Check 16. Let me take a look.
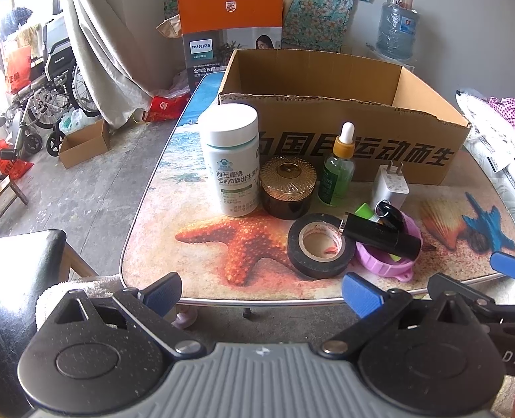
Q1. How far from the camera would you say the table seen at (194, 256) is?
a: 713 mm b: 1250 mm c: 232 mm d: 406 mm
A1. c

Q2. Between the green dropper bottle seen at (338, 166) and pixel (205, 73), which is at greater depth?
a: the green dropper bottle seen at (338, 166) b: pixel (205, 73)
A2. b

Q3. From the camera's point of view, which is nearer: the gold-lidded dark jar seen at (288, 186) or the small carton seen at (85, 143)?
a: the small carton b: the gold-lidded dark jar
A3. b

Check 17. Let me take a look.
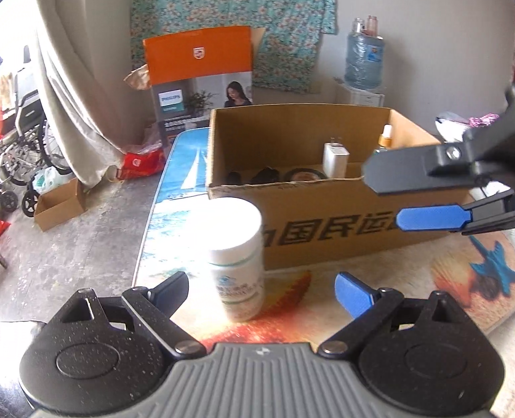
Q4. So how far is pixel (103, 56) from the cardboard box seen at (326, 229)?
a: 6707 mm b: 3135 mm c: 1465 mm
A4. c

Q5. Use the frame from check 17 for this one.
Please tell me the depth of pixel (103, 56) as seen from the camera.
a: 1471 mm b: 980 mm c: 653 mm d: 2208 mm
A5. b

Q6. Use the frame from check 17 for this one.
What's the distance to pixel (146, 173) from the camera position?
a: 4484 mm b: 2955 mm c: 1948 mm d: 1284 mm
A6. d

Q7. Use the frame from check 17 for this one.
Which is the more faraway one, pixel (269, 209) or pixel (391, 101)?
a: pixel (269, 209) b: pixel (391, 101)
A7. b

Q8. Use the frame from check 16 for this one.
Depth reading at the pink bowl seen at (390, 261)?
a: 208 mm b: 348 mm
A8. a

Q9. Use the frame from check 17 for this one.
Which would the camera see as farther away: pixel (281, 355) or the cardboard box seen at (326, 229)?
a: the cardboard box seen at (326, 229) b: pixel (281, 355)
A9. a

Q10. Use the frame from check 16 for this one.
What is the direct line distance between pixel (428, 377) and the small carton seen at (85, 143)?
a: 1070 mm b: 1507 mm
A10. b

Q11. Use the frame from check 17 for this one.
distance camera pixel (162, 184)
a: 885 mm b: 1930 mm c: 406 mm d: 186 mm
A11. c

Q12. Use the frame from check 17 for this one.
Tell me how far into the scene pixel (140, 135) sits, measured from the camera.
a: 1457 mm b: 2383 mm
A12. a

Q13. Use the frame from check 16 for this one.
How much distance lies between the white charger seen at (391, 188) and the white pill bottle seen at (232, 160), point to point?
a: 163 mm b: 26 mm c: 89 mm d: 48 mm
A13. a

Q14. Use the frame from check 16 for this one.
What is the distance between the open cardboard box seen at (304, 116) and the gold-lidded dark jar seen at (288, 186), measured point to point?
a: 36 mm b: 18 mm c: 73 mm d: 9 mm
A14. c

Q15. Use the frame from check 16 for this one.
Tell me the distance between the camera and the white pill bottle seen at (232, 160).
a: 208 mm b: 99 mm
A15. a

